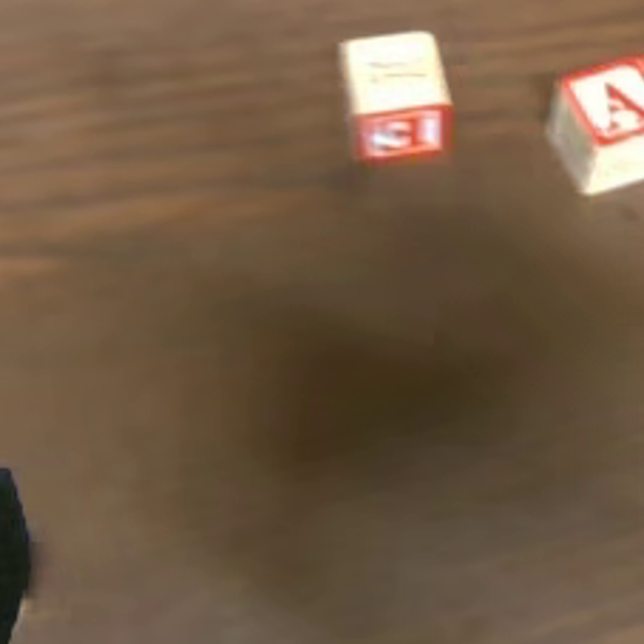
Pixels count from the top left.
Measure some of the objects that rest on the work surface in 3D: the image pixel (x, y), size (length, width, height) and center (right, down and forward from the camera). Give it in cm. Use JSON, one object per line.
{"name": "white letter cube", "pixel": [398, 100], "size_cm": [3.2, 3.1, 3.1], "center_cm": [2.4, -7.4, 30.5]}

